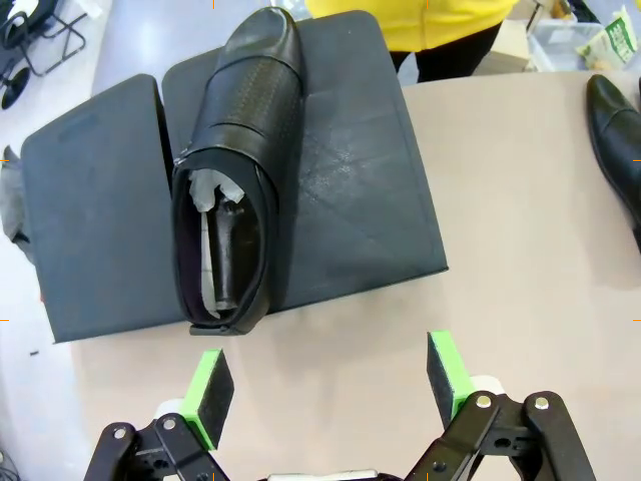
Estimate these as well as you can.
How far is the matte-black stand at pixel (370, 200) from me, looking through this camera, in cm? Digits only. 30.2
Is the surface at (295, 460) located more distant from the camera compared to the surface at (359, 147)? Yes.
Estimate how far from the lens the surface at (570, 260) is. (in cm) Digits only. 34.0
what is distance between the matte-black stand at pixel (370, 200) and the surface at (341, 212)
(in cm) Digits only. 2.7
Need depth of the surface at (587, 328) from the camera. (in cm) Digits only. 32.4
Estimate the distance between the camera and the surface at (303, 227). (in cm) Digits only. 30.9
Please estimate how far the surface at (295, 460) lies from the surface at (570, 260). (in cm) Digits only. 37.1
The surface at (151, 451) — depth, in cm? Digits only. 8.3
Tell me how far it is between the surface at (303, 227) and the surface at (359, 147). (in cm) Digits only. 8.2
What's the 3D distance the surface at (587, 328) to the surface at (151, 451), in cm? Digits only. 42.0
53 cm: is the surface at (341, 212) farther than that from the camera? No.
